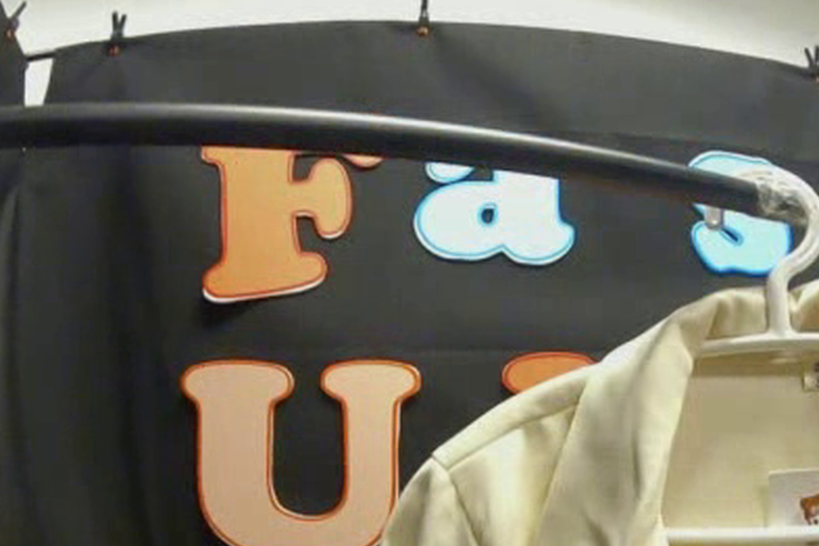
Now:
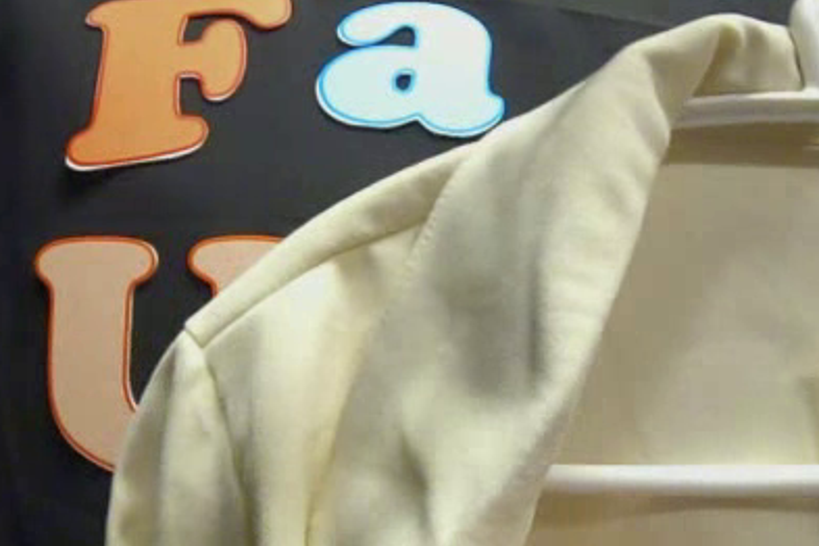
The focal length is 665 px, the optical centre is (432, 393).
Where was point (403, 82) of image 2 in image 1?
[487, 216]
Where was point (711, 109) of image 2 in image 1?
[715, 347]
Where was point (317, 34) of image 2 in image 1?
[409, 172]
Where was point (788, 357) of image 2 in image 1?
[750, 476]
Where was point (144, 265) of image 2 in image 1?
[281, 386]
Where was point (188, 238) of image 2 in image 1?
[319, 363]
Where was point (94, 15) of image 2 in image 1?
[209, 153]
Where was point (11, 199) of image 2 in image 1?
[150, 323]
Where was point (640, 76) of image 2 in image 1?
[676, 336]
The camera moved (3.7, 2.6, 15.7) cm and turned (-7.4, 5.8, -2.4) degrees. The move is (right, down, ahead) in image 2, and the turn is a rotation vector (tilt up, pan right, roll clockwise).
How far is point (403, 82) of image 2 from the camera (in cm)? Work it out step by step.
Match in image 1: (487, 216)
Lens distortion: too large to triangulate
Depth by eye ≈ 73.0 cm
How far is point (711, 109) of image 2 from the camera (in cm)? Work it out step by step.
Match in image 1: (715, 347)
Lens distortion: too large to triangulate
Depth by eye ≈ 13.4 cm
